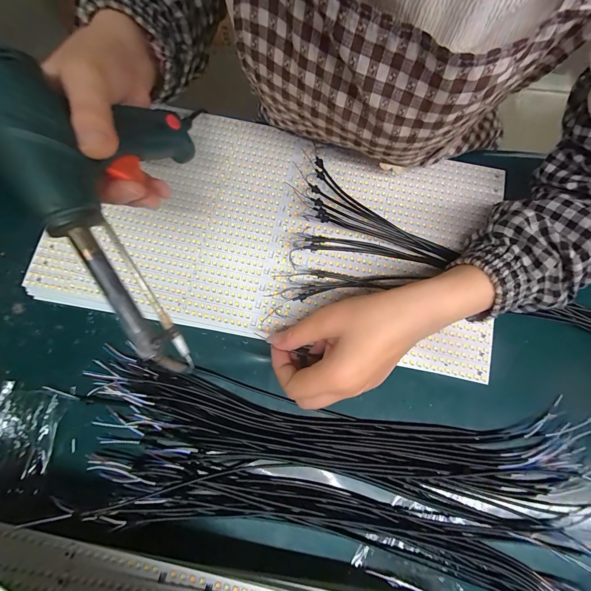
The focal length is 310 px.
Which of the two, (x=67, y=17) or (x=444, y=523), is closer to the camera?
(x=444, y=523)

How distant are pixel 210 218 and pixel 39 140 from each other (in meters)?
0.175

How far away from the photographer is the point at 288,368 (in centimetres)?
25.2

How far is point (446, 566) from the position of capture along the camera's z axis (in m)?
0.263

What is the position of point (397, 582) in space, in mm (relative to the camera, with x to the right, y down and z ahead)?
(84, 236, 250)

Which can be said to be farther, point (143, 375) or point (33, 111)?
point (143, 375)

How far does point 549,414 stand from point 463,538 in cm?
14.1

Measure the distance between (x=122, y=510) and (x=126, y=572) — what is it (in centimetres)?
4.2

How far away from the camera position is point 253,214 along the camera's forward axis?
0.327 m

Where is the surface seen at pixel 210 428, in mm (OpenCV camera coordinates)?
(-78, 121, 277)

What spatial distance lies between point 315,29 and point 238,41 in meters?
0.061

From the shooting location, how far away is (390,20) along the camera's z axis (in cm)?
17.4

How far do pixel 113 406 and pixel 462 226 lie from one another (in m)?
0.395

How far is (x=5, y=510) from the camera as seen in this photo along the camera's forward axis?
26.2 centimetres

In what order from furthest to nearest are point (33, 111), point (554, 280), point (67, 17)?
point (67, 17)
point (554, 280)
point (33, 111)

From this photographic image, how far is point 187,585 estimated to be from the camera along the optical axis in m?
0.227

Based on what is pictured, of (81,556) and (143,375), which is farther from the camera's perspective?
(143,375)

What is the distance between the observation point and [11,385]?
0.958ft

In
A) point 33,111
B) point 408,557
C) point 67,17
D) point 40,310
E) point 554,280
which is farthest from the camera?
point 67,17

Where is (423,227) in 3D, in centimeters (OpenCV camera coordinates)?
(13.6, -7.2, 32.4)

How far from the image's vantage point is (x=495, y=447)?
284mm

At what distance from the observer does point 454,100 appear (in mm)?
193

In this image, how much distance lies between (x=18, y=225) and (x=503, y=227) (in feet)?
1.577
